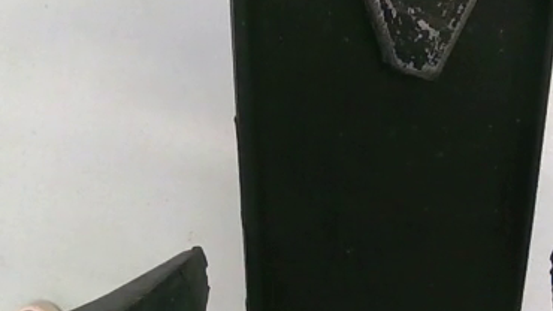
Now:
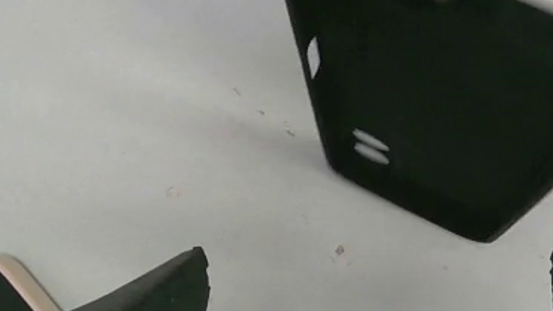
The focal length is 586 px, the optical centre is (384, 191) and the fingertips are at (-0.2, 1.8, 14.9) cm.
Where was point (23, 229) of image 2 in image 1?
[58, 277]
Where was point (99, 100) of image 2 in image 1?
[126, 157]
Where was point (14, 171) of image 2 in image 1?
[51, 225]
